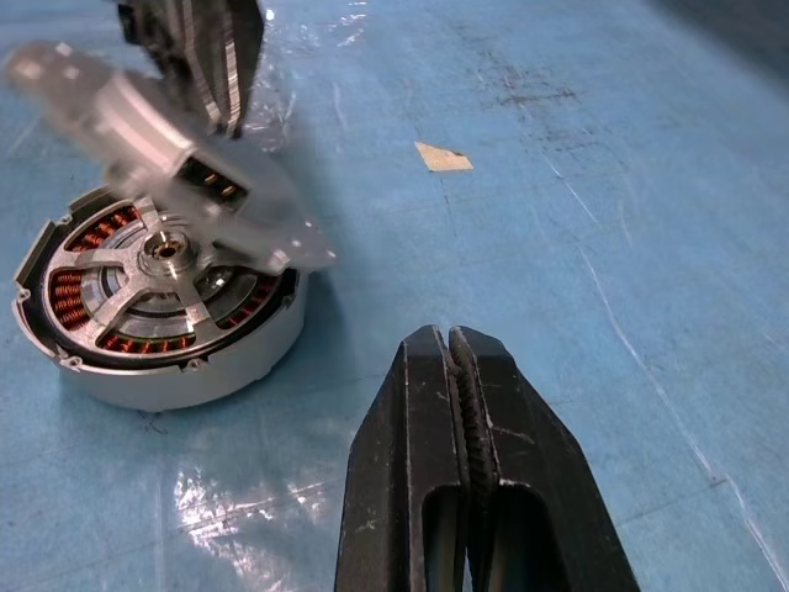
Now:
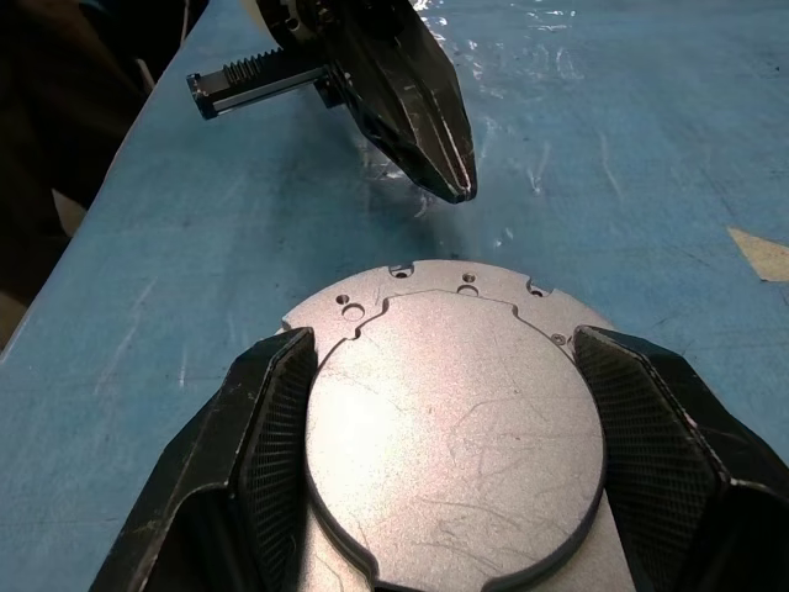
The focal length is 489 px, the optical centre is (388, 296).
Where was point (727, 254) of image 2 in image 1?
[412, 158]
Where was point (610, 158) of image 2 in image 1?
[341, 102]
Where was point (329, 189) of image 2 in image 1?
hidden
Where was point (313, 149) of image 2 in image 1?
hidden
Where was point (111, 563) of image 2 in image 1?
on the gripper
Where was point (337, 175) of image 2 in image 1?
hidden
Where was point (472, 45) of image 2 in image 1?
hidden
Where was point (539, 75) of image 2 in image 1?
[291, 43]
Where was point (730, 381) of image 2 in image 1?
[402, 229]
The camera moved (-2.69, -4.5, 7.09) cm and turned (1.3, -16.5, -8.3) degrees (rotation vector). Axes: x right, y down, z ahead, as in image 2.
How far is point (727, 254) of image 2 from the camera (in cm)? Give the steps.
In image 1: (412, 158)
Lens distortion: small
With the camera's turn undone = (412, 158) rotated by (-1.3, 16.5, 8.3) degrees = (579, 177)
Shift in x = 579 − 727 = -148 px
Pixels from centre = 579 − 388 = 191 px
Depth = (focal length × move right − pixels from centre × move ahead) / shift = (489 × (-2.69) − 191 × 7.09) / (-148) = (-1315.41 − 1354.19) / (-148) = -2669.6 / (-148) = 18.0 cm
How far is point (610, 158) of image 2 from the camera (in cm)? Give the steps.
In image 1: (341, 102)
Lens distortion: small
With the camera's turn undone = (341, 102) rotated by (-1.3, 16.5, 8.3) degrees = (511, 116)
Shift in x = 511 − 610 = -99 px
Pixels from centre = 511 − 388 = 123 px
Depth = (focal length × move right − pixels from centre × move ahead) / shift = (489 × (-2.69) − 123 × 7.09) / (-99) = (-1315.41 − 872.07) / (-99) = -2187.48 / (-99) = 22.1 cm
